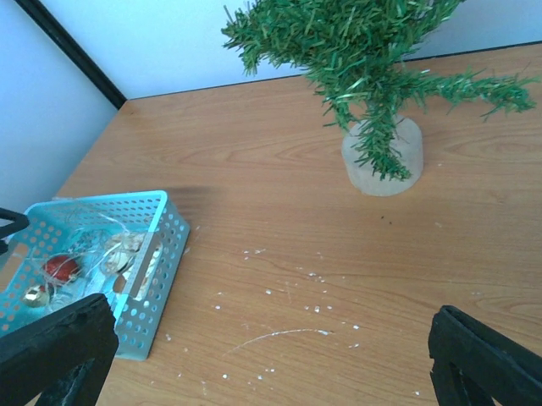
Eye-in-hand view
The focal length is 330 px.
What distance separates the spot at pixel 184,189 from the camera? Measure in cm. 56.2 cm.
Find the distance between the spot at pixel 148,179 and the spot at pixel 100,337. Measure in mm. 566 mm.
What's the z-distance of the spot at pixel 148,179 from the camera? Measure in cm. 61.8 cm.
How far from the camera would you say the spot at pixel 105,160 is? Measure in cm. 72.0 cm.
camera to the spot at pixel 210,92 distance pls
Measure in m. 0.716 m.
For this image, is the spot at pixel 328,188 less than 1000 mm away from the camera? Yes.
